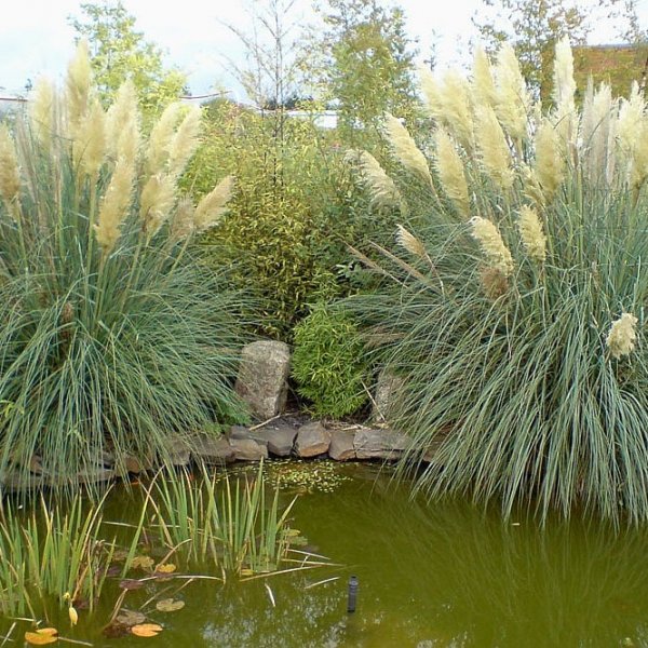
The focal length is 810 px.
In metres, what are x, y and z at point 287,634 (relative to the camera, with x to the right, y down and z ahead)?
(-0.13, 1.12, 2.91)

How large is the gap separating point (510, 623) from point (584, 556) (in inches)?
29.1

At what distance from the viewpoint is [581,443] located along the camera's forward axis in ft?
13.1

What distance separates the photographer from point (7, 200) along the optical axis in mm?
4070

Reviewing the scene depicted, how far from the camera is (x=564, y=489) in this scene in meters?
3.91

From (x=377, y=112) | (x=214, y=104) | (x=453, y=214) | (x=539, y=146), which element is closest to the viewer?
(x=539, y=146)

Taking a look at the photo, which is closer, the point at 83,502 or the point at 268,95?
the point at 83,502

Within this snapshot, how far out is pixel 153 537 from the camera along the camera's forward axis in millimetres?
3578

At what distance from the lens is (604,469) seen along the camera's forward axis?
3.80 m

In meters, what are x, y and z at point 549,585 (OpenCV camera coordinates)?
(0.94, 1.09, 3.36)

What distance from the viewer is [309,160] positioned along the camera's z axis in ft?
19.0

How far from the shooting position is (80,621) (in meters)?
2.88

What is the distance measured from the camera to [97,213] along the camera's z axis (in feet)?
14.3

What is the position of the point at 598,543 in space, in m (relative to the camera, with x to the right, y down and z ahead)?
(1.27, 1.02, 3.73)

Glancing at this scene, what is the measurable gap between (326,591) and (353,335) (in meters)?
2.23

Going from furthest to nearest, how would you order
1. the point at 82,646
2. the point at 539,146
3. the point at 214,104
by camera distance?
the point at 214,104 > the point at 539,146 > the point at 82,646

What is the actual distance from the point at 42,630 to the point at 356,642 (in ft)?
3.58

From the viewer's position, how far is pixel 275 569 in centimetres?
331

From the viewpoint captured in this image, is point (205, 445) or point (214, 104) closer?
point (205, 445)

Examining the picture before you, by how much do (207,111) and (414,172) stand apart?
2.92 metres

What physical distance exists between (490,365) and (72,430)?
211cm

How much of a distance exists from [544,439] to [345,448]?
4.29 ft
